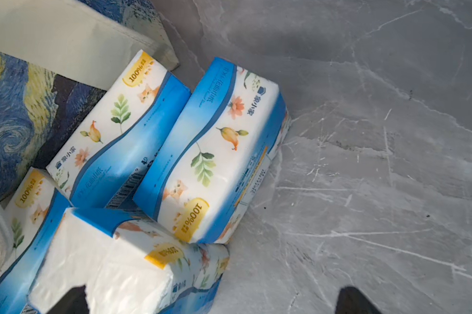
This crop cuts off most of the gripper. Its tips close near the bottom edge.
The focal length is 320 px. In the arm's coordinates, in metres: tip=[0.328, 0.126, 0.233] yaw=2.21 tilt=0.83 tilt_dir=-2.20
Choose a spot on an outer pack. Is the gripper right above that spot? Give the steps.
Outer pack: at (210, 148)
Where the gripper would land: (288, 258)
Offset right in the picture ≈ -0.046 m
Offset up in the picture ≈ 0.078 m
Picture right, in the arm's axes = (cos(yaw), sin(yaw)) = (cos(2.21), sin(2.21)) = (-0.597, 0.803)
Picture up, in the arm's axes = (-sin(yaw), cos(yaw)) = (-0.803, -0.597)
Move = offset right * picture right + offset up * picture up = -0.046 * (-0.597, 0.803) + 0.078 * (-0.803, -0.597) = (-0.035, -0.084) m
Goal = tip + move = (0.328, 0.126) + (-0.035, -0.084) = (0.293, 0.042) m
Length of the move = sqrt((-0.035)^2 + (-0.084)^2) = 0.091 m
Lined up (within 0.02 m)? 0.091 >= 0.02, so no
